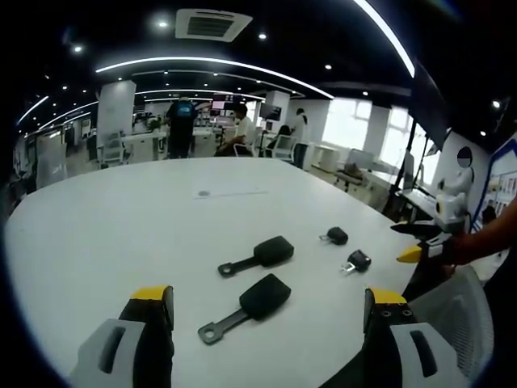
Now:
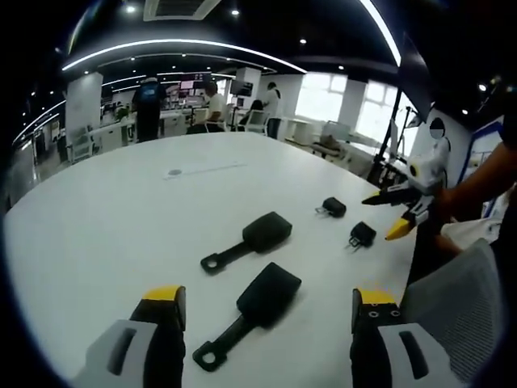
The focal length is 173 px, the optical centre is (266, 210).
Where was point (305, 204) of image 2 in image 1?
[312, 232]
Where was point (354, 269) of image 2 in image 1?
[343, 289]
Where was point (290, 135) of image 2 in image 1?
[316, 161]
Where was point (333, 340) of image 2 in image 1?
[310, 341]
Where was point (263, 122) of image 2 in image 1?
[290, 147]
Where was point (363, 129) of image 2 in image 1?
[387, 157]
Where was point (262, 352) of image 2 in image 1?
[251, 339]
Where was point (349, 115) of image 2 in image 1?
[374, 143]
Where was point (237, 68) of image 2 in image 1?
[266, 90]
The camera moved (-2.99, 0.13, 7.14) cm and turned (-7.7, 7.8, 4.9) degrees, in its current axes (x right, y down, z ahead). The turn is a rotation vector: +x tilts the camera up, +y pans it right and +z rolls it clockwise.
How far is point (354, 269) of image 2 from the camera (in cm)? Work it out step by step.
Match in image 1: (343, 289)
Lens distortion: too large to triangulate
Depth ≈ 26.0 cm
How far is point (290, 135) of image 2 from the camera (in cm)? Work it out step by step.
Match in image 1: (316, 161)
Lens distortion: too large to triangulate
Depth ≈ 466.2 cm
